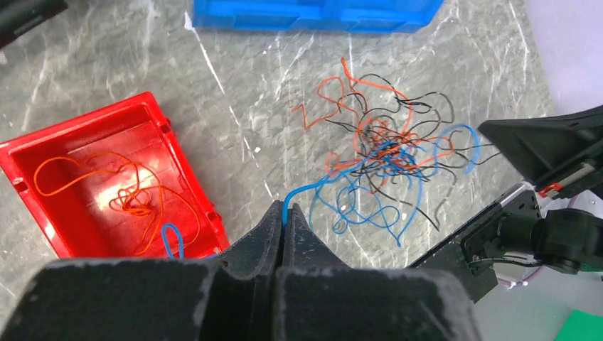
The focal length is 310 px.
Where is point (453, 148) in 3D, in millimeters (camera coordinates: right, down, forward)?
(251, -40, 503)

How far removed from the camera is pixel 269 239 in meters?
0.095

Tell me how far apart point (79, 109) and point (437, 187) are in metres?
0.487

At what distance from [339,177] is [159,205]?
226mm

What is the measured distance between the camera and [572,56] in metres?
0.577

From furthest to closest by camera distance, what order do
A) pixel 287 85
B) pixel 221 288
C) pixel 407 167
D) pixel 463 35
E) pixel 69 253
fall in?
pixel 463 35
pixel 407 167
pixel 287 85
pixel 69 253
pixel 221 288

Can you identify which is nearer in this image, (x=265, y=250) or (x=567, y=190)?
(x=265, y=250)

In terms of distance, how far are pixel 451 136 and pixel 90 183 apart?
506mm

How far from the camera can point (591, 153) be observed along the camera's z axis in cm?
26.9

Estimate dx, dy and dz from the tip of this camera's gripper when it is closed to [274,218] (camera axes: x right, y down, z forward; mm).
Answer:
(-4, 0, -33)

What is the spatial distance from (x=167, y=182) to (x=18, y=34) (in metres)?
0.184

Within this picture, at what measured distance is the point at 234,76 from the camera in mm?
368

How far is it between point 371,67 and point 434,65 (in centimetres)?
12.3

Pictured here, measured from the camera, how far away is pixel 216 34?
0.360 meters

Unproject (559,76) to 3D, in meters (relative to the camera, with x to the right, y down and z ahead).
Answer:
(0.517, -0.192, 0.605)

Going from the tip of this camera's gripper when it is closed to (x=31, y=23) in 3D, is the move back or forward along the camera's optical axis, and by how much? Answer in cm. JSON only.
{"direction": "forward", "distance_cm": 3.0}

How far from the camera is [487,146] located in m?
0.534

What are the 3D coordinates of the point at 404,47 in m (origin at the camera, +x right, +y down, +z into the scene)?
(0.159, -0.190, 0.466)

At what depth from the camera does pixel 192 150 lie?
350 millimetres

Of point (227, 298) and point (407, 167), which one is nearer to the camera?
point (227, 298)

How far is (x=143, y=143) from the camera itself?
0.329 meters

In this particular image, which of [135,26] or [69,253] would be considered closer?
[69,253]

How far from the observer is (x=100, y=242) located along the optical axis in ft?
0.987

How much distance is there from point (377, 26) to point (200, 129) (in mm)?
264

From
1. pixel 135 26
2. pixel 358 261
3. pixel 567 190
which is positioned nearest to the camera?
pixel 567 190

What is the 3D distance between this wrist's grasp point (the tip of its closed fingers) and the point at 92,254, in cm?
22.4

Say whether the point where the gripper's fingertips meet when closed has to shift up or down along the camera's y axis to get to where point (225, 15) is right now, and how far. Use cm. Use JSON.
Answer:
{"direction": "up", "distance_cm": 17.7}
